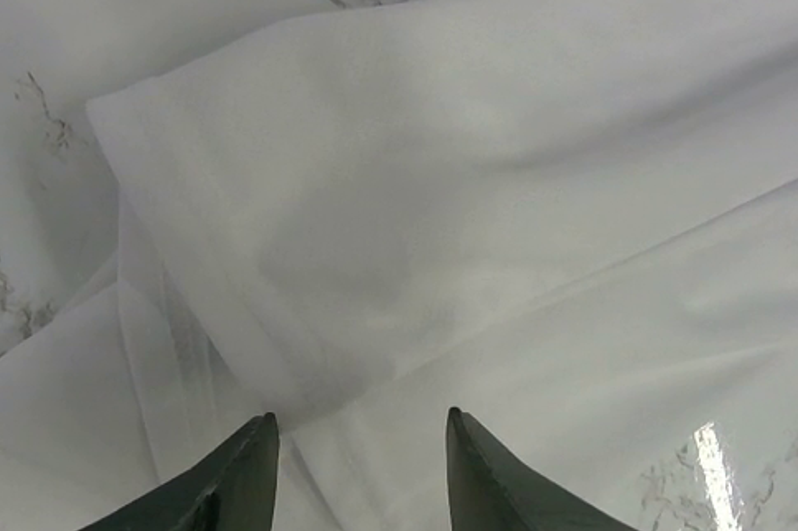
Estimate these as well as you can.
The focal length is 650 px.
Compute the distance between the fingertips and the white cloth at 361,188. roughly 0.065 m
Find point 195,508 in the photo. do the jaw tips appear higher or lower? higher
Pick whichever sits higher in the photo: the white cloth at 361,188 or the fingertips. the white cloth at 361,188
